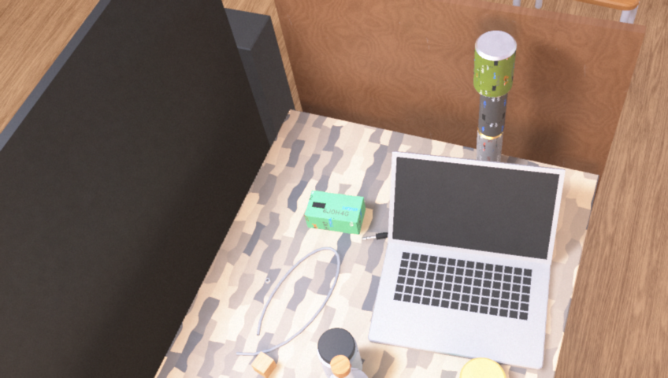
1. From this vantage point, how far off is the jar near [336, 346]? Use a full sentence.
The camera sees the jar near [336, 346] at a depth of 4.4 ft.
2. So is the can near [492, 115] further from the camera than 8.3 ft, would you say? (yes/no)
no
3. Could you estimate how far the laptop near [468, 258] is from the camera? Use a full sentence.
The laptop near [468, 258] has a depth from the camera of 5.0 ft.
